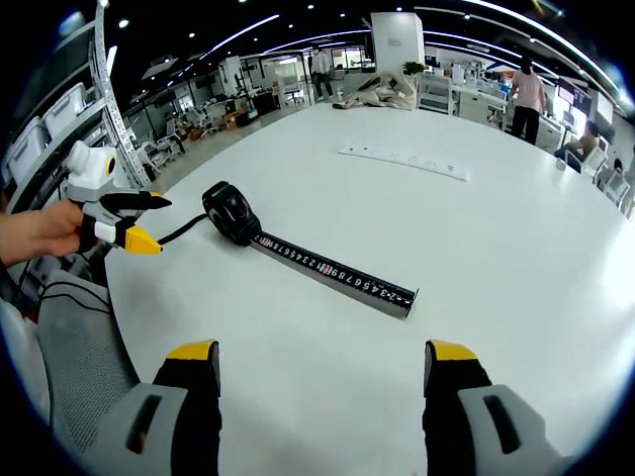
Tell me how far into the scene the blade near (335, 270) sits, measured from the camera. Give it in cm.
23.7 centimeters

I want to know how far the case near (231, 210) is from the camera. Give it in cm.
26.6 centimeters

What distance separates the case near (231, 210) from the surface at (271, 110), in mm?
5164 millimeters

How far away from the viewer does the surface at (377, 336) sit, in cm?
18.6 centimeters

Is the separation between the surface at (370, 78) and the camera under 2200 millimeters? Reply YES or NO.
YES

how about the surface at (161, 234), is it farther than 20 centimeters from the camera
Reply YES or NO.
YES

